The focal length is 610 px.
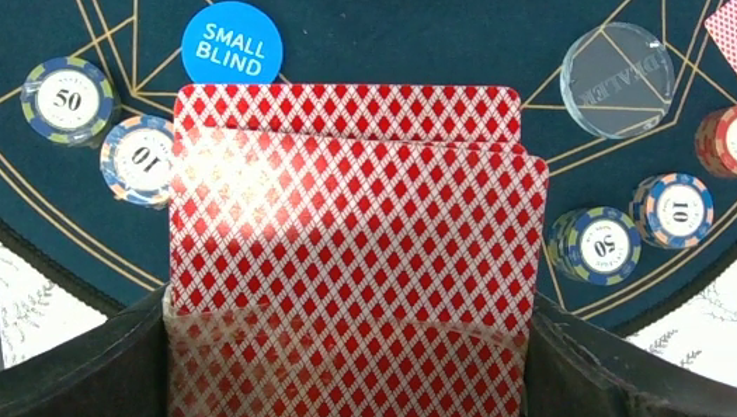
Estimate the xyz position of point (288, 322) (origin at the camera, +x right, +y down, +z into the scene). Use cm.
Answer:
(-1.4, 2.0, 10.7)

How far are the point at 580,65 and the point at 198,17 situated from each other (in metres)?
0.20

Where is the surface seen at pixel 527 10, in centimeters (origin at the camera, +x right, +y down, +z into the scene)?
(8.6, -10.8, 33.3)

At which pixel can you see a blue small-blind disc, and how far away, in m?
(230, 45), 0.301 m

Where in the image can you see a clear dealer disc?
(619, 80)

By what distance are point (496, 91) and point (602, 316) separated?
0.26 metres

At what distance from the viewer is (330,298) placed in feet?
0.34

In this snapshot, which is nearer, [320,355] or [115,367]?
[115,367]

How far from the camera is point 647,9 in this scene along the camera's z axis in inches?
13.57

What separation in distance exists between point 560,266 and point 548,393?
256 millimetres

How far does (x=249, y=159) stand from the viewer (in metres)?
0.10

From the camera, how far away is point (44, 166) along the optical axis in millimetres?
289

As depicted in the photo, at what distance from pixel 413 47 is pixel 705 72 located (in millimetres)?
171

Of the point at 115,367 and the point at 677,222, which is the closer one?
the point at 115,367

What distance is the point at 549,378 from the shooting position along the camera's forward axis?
9.0cm

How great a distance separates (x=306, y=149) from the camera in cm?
10.5

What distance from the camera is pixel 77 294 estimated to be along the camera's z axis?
11.56 inches

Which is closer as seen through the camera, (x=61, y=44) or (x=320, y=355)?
(x=320, y=355)

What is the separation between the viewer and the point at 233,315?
0.10 m
